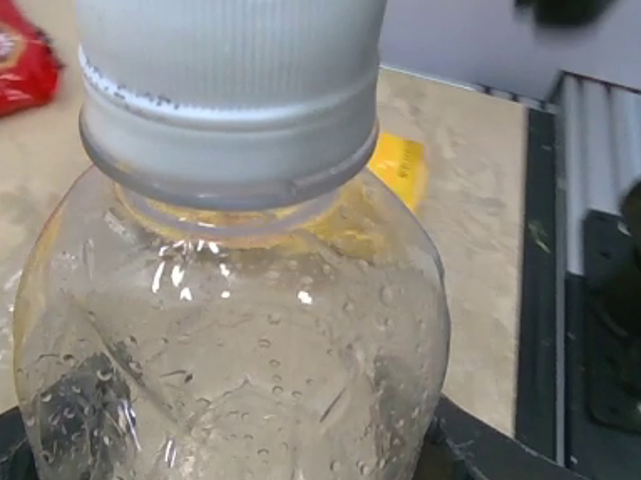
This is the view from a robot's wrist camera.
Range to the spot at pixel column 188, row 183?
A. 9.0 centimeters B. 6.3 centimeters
B
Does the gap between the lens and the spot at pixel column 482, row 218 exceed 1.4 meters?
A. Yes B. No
B
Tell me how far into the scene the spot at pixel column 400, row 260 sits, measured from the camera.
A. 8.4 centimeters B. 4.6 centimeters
A
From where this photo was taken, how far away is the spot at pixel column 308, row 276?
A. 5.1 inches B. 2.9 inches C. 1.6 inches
B
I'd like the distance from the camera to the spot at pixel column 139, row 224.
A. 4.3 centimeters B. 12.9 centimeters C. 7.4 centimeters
C
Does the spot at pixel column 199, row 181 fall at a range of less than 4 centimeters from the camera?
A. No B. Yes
A
